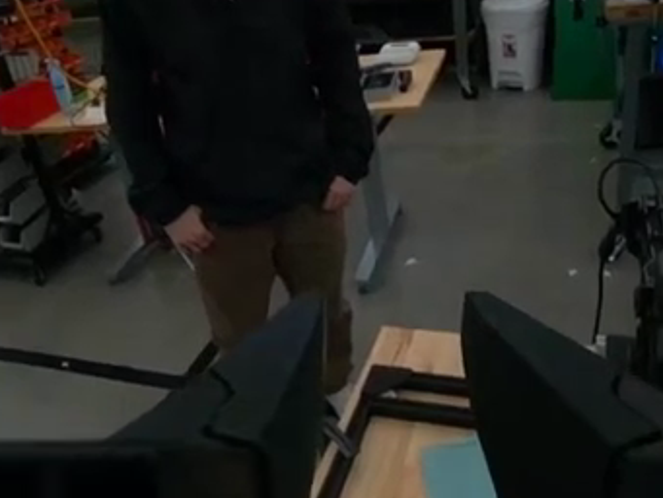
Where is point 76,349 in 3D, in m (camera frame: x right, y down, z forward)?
(-1.064, 0.417, 2.674)

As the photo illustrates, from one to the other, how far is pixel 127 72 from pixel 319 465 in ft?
2.916

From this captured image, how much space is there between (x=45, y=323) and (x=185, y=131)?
1.921 metres

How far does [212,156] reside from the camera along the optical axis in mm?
1345

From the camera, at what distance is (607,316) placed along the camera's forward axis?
2339 mm

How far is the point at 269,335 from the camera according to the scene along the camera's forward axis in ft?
0.280

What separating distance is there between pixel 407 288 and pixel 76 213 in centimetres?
193.3

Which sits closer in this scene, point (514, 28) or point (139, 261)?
point (139, 261)

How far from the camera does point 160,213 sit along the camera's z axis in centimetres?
142.7

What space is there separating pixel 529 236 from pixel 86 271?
2204mm

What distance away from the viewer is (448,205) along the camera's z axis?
327.1 cm

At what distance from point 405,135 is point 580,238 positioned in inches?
67.12

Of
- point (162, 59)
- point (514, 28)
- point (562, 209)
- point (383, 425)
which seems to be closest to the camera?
point (383, 425)

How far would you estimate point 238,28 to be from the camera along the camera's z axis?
122.3cm

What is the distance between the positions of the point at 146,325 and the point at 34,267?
33.59 inches

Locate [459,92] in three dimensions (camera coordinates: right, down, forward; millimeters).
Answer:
(1002, -1223, 4835)

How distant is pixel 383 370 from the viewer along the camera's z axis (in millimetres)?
923

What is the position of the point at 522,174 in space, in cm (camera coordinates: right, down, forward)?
(106.0, -41.7, 345.7)

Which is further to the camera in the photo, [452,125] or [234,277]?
[452,125]

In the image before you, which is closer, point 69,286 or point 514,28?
point 69,286

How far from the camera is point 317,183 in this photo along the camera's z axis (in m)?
1.440

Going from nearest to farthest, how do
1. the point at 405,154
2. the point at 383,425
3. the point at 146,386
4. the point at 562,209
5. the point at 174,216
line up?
the point at 383,425, the point at 174,216, the point at 146,386, the point at 562,209, the point at 405,154

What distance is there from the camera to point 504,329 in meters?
0.088
